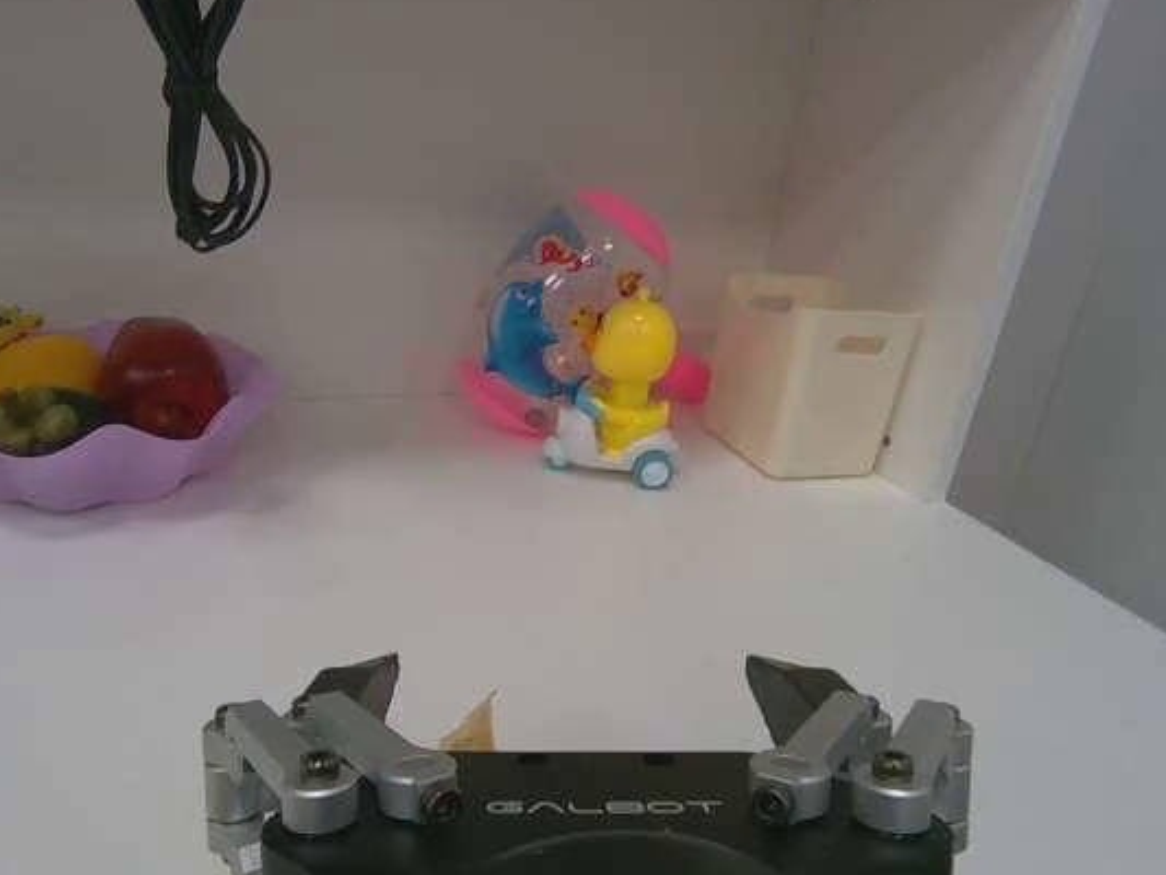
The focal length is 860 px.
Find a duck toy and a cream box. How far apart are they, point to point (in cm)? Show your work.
Duck toy: pixel (635, 351), depth ≈ 52.9 cm
Cream box: pixel (814, 372), depth ≈ 56.4 cm
Difference across the image ≈ 12.3 cm
Depth difference = 56.4 − 52.9 = 3.5 cm
Straight-line distance = √(difference across the image² + depth difference²) = √(12.3² + 3.5²) = 12.8 cm
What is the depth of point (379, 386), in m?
0.672
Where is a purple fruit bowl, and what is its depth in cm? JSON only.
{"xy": [64, 421], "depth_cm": 43.6}
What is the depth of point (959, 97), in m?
0.544
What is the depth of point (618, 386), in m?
0.543
